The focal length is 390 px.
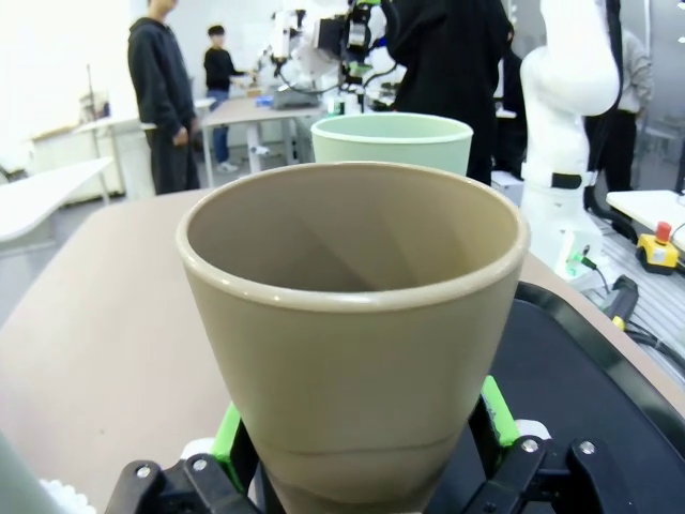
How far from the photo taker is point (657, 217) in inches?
27.46

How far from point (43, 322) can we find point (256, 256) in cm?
34.6

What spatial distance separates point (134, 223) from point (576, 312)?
565mm

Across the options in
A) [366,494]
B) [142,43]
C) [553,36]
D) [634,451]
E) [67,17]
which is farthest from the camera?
[67,17]

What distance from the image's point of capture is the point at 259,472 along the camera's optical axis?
0.180 meters

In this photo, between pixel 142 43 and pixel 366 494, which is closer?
pixel 366 494

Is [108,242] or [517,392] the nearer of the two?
[517,392]

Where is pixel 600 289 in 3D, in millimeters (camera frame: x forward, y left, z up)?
(557, -441, -44)

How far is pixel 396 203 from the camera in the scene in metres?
0.114

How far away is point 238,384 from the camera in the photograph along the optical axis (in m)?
0.077

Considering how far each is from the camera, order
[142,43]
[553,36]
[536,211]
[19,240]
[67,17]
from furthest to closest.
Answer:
[67,17] → [142,43] → [19,240] → [536,211] → [553,36]

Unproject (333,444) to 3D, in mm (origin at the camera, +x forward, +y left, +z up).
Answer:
(76, 1, -38)

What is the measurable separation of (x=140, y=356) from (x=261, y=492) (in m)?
0.164

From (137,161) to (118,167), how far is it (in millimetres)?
213

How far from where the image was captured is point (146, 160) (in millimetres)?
3085

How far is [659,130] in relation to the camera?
6.936 ft

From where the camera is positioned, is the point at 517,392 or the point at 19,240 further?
the point at 19,240

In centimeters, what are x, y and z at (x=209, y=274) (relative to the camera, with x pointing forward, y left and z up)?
(6.2, 2.2, -0.2)

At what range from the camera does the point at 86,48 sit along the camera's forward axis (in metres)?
2.982

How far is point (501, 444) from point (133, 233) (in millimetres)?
524

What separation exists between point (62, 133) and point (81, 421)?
3.865 m

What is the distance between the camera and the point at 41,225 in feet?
2.560

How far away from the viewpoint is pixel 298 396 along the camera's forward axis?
0.068 metres
